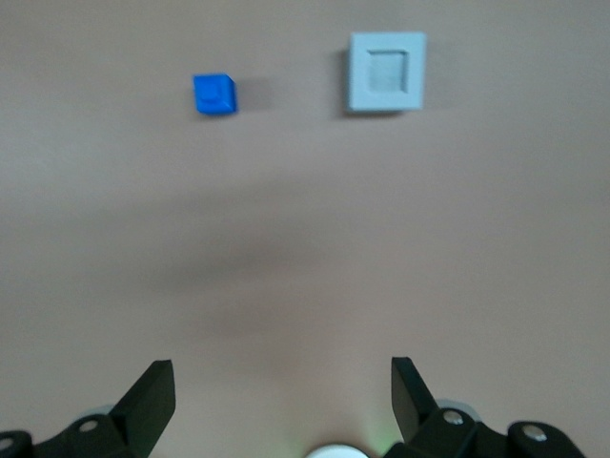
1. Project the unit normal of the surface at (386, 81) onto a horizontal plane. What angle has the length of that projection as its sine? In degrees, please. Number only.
5
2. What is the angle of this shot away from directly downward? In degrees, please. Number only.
14
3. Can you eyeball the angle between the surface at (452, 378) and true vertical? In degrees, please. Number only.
90
